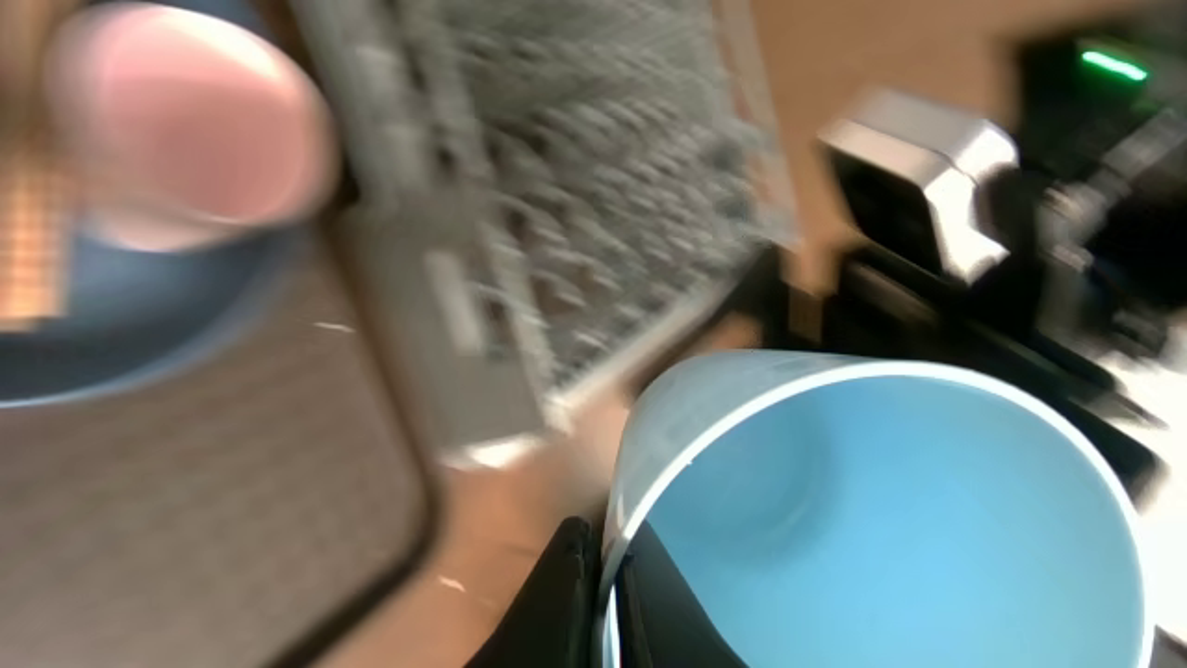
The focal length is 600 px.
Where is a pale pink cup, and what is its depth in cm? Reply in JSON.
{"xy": [191, 114], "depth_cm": 21.4}
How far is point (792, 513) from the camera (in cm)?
14.7
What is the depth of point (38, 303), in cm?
22.3
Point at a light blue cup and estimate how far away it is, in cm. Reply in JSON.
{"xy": [887, 513], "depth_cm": 12.8}
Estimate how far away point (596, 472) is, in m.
0.51
